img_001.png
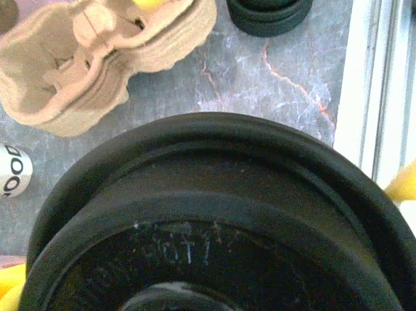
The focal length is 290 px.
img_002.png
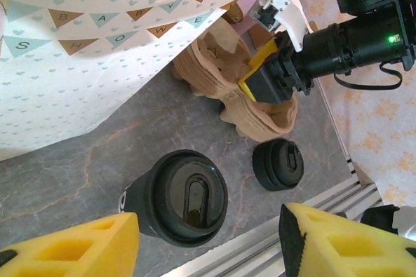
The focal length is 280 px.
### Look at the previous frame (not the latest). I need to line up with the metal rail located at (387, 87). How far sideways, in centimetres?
16.2 right

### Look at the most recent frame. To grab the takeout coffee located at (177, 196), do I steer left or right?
left

